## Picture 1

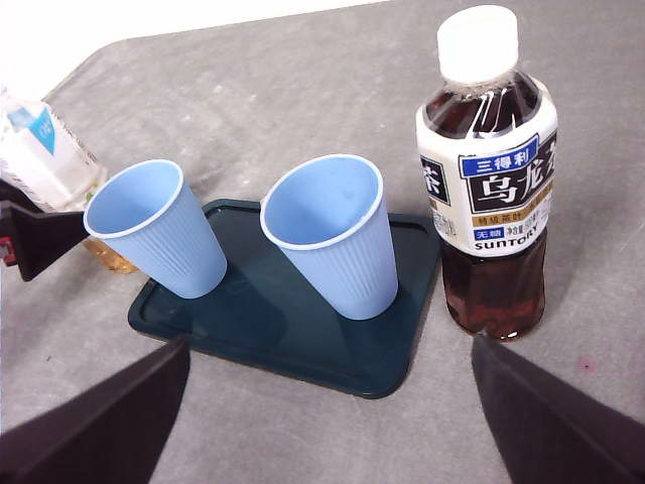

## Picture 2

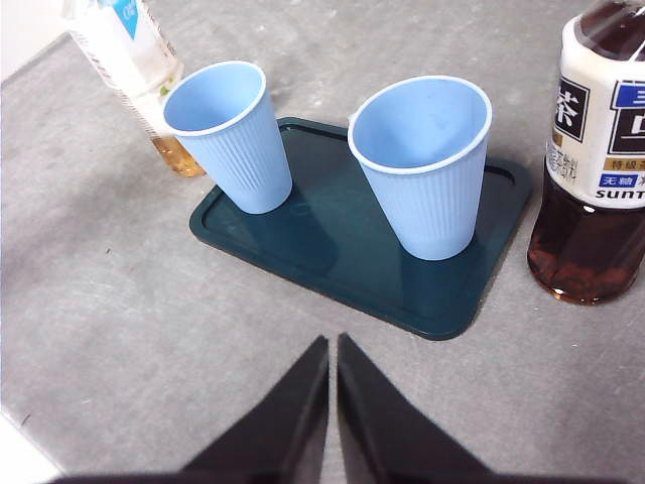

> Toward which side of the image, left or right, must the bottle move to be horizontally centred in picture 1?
Left
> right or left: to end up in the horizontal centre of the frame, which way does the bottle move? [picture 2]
Right
